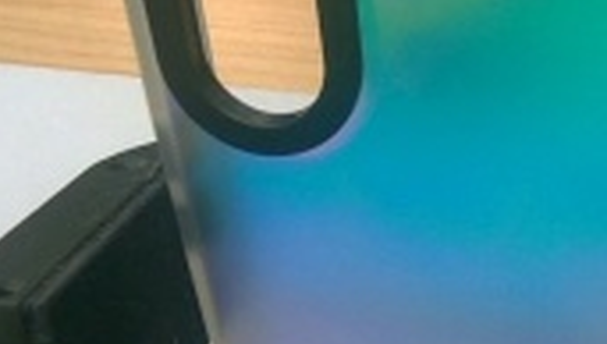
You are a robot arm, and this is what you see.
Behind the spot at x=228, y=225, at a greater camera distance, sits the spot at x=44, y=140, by 16.5 centimetres.
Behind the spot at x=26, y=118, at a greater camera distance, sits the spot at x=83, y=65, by 4.0 centimetres.
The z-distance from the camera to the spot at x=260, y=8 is 28.1 centimetres.
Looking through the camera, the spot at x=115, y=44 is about 28.7 centimetres away.
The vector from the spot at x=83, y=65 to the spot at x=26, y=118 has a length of 4.5 centimetres.
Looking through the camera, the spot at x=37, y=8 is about 30.7 centimetres away.
